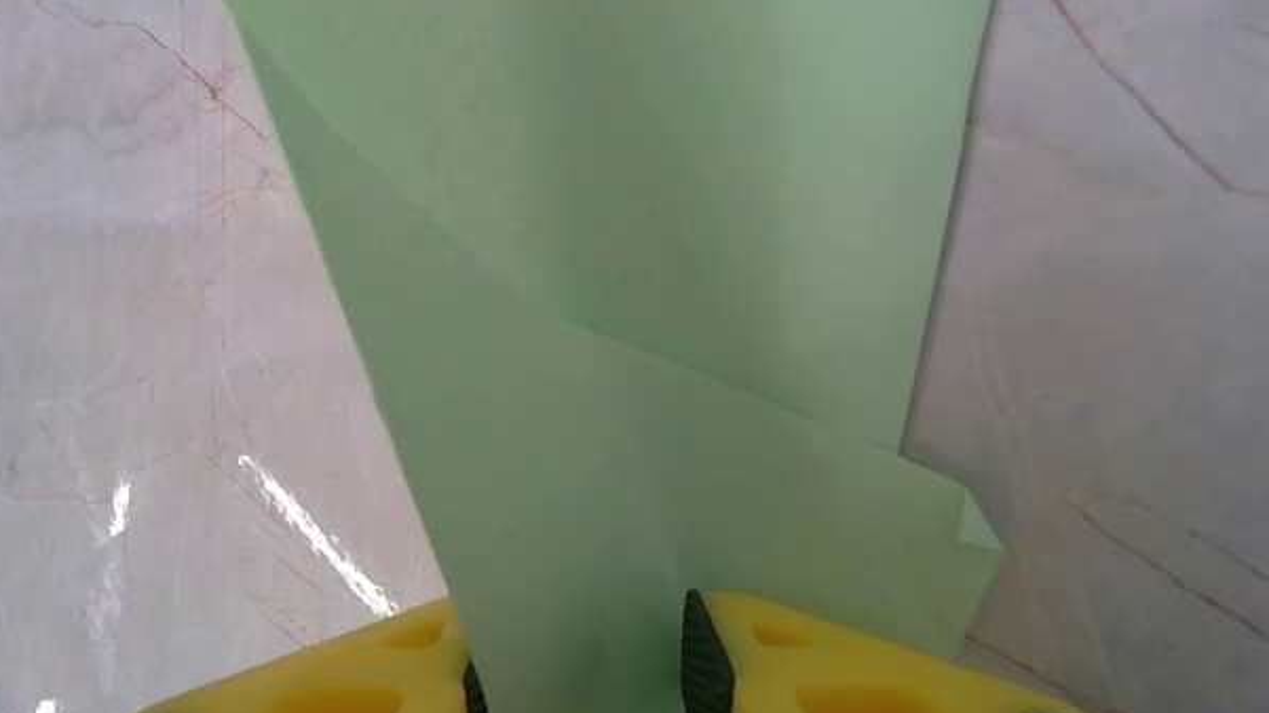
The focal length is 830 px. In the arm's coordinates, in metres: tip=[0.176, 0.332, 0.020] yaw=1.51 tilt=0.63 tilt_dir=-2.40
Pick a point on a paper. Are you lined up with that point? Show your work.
Paper: at (615, 95)
Spot straight below the gripper: (596, 634)
Gap right in the image ≈ 0.000 m
Gap up in the image ≈ 0.060 m
Image right, in the arm's axes = (cos(yaw), sin(yaw)) = (cos(1.51), sin(1.51)) = (0.061, 0.998)
Image up, in the arm's axes = (-sin(yaw), cos(yaw)) = (-0.998, 0.061)
Move = gap right × image right + gap up × image up = 0.000 × (0.061, 0.998) + 0.060 × (-0.998, 0.061) = (-0.060, 0.004) m
New position = tip + move = (0.176, 0.332) + (-0.060, 0.004) = (0.116, 0.336) m
Length of the move = √((-0.060)² + 0.004²) = 0.060 m
Lined up (within 0.02 m)? 0.060 ≥ 0.02, so no
